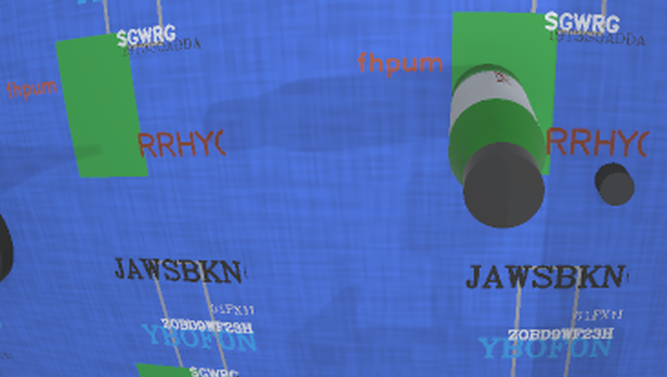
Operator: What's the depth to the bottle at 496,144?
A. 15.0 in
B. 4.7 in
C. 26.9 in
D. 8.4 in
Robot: D
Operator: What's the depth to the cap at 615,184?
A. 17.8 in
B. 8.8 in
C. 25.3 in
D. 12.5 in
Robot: D
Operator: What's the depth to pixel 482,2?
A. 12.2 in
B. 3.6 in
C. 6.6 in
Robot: A
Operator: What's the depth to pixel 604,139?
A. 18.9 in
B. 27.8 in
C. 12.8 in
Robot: C
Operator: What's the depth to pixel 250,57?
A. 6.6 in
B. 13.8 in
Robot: B
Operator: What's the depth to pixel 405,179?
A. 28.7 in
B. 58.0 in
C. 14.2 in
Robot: C
